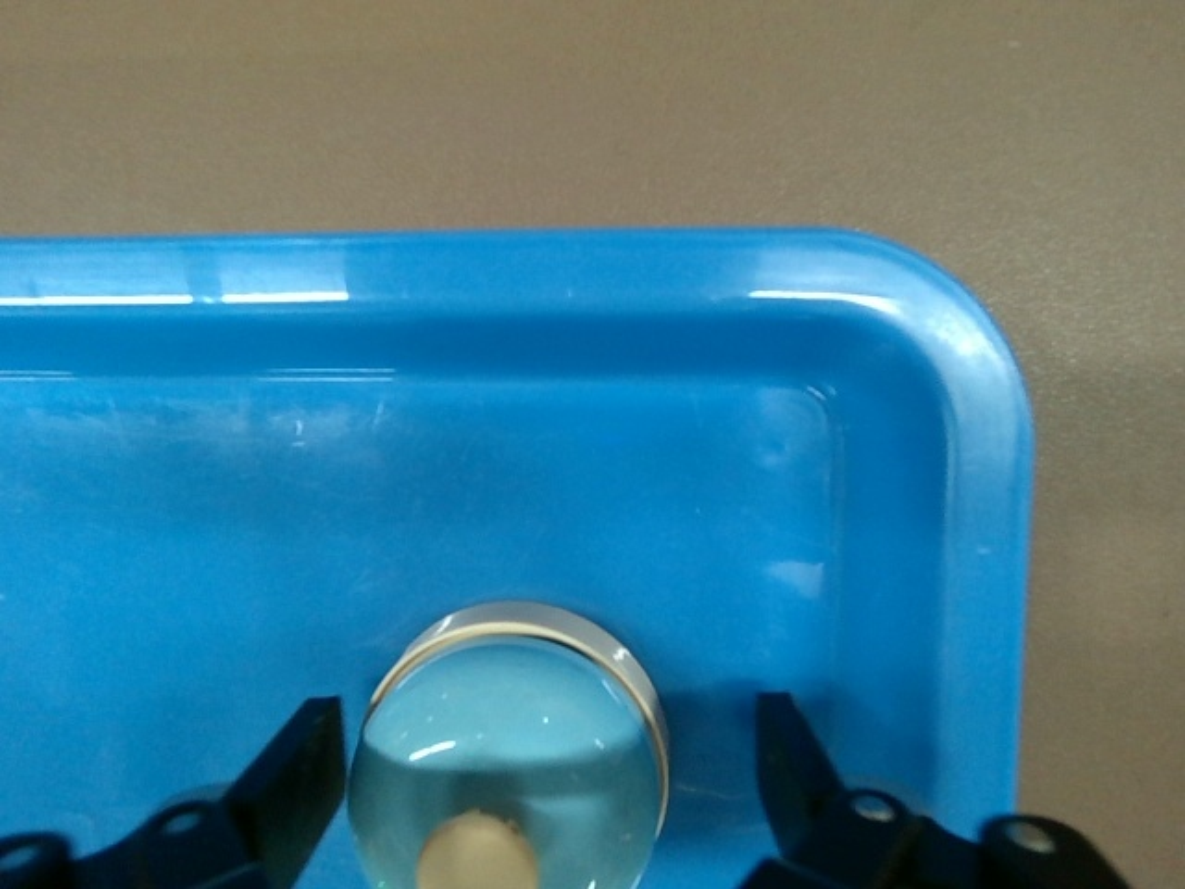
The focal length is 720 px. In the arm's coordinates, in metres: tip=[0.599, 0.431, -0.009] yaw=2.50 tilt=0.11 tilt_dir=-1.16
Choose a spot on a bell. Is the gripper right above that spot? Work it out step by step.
Bell: pixel (513, 751)
Where the gripper would land: (549, 708)
Offset right in the image: about 0.001 m
Offset up in the image: about 0.011 m (measured parallel to the ground, though from here the point appears below the landing spot)
Image right, in the arm's axes = (cos(yaw), sin(yaw)) = (cos(2.50), sin(2.50)) = (-0.801, 0.598)
Image up, in the arm's axes = (-sin(yaw), cos(yaw)) = (-0.598, -0.801)
Move = offset right * image right + offset up * image up = 0.001 * (-0.801, 0.598) + 0.011 * (-0.598, -0.801) = (-0.007, -0.008) m
New position = tip + move = (0.599, 0.431) + (-0.007, -0.008) = (0.592, 0.423) m
Length of the move = sqrt((-0.007)^2 + (-0.008)^2) = 0.011 m
Lined up (within 0.02 m)? 0.011 < 0.02, so yes
